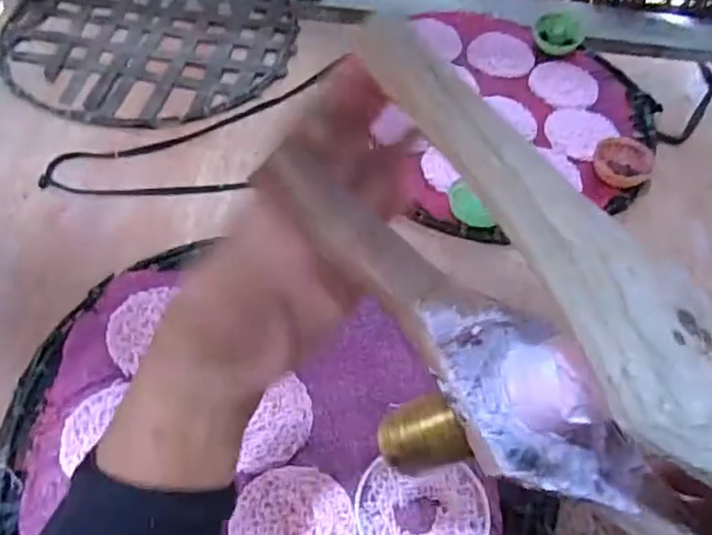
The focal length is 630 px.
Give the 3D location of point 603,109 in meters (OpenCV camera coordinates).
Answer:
(0.282, -0.181, 0.723)

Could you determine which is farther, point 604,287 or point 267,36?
point 267,36

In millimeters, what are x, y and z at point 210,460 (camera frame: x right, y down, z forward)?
(-63, 82, 271)

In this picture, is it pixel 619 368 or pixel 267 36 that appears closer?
pixel 619 368

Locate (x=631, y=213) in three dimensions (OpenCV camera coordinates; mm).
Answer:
(279, -56, 647)

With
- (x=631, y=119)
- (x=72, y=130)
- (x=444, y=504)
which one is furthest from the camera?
(x=631, y=119)

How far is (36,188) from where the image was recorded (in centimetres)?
59.8

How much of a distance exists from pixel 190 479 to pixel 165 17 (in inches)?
26.34

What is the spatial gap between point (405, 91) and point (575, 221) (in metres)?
0.066

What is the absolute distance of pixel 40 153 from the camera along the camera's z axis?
0.624 meters

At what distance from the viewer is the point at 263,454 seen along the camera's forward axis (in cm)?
43.7

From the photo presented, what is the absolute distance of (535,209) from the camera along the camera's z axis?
19.3 centimetres

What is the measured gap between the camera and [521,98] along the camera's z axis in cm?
72.5

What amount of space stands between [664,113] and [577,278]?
65.2cm

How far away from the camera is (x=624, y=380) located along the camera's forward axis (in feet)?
0.620

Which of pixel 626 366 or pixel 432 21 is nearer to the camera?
pixel 626 366

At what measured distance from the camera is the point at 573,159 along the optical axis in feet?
2.197

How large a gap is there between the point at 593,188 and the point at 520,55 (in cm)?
21.2

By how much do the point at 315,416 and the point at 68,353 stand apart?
0.187 metres

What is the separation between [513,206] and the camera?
0.640ft

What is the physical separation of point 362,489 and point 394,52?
517 mm

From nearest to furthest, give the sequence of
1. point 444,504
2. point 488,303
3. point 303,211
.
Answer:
point 303,211, point 488,303, point 444,504

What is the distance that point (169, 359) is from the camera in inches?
10.48
